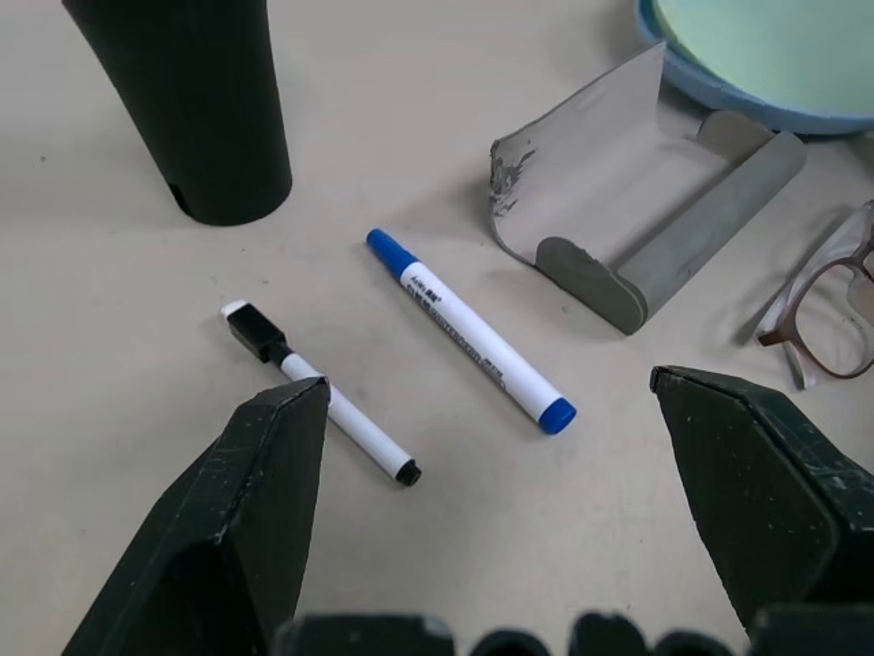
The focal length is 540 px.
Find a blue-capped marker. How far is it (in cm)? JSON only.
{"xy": [471, 334], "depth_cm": 20.9}
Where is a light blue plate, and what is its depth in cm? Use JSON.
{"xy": [687, 75], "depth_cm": 31.7}
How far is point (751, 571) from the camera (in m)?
0.074
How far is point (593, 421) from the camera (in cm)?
19.5
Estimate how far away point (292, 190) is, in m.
0.263
